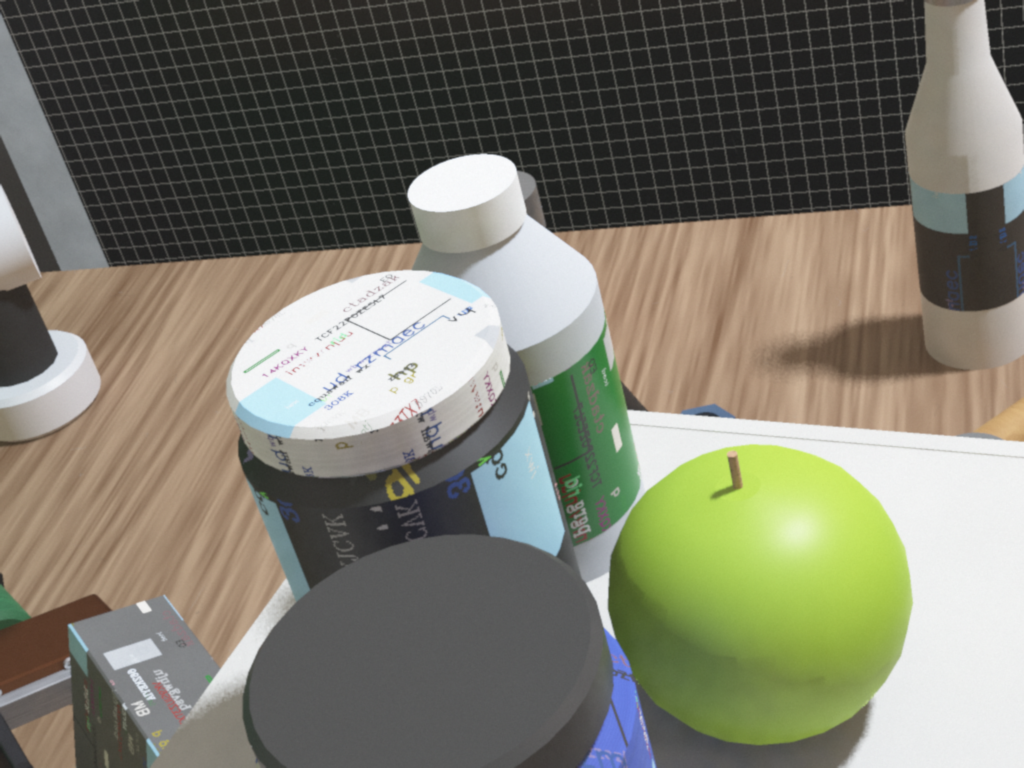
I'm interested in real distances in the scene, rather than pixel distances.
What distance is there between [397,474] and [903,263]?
2.327ft

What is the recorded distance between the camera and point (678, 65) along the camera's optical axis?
130.3 centimetres

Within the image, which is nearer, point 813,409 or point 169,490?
point 813,409

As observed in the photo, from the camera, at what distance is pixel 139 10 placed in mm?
1383

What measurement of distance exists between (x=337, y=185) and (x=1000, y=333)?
709 mm

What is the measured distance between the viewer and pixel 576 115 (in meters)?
1.351

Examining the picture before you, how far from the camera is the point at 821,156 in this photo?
1324mm

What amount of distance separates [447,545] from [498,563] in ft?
0.045

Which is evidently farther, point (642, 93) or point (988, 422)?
point (642, 93)

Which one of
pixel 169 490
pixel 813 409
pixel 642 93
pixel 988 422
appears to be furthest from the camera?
pixel 642 93

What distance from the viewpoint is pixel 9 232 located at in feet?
3.335

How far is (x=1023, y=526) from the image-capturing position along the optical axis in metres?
0.461

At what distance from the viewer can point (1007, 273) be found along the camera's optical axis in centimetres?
88.1

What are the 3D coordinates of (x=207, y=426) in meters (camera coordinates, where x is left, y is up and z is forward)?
(0.196, -0.027, 1.045)

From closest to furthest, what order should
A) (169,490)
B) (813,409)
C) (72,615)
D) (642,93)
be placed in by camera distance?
1. (72,615)
2. (813,409)
3. (169,490)
4. (642,93)

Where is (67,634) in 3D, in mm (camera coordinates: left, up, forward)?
(195, -110, 712)

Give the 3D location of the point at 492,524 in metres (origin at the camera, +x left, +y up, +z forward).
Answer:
(0.005, -0.033, 0.384)

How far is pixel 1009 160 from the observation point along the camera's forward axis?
84.5 cm

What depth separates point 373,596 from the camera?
329 mm

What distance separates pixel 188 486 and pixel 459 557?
2.262 ft

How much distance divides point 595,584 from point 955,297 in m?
0.477

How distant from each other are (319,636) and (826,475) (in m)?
0.141

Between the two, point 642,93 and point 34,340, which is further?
point 642,93
